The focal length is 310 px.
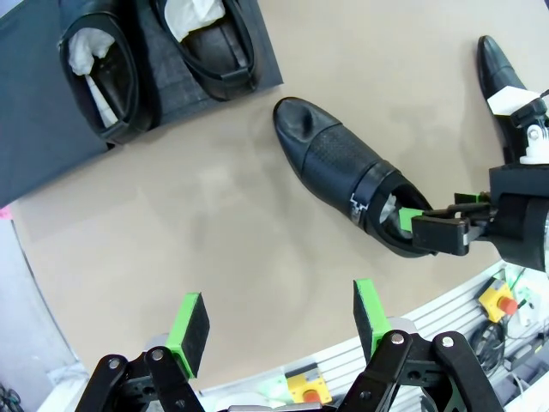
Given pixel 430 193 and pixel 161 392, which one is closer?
pixel 161 392

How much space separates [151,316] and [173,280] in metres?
0.072

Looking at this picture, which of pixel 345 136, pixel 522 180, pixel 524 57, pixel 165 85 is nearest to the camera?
pixel 522 180

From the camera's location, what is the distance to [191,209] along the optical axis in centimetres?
41.0

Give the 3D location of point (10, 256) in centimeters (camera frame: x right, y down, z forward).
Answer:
(-145.7, 24.5, 123.7)

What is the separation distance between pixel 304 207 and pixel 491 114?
0.374 m

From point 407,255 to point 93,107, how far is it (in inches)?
16.10

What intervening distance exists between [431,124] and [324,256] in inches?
10.24

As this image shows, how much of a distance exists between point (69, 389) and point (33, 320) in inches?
17.00

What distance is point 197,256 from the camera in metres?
0.419

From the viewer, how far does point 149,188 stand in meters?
0.400

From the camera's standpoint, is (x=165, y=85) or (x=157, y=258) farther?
(x=157, y=258)

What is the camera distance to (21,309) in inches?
50.07

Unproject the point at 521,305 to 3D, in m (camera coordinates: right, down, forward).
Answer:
(0.612, 0.238, 0.585)

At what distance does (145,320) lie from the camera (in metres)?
0.423

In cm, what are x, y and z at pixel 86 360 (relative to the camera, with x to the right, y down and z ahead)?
(-33.0, 25.6, 42.2)

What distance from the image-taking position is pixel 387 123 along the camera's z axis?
1.377 ft

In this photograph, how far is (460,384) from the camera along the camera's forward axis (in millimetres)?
69

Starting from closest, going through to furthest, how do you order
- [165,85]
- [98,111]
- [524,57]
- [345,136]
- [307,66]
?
[98,111]
[165,85]
[345,136]
[307,66]
[524,57]

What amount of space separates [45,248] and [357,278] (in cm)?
49.0

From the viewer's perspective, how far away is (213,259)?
421mm

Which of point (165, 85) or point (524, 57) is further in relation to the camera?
point (524, 57)

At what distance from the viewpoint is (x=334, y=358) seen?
0.616 meters
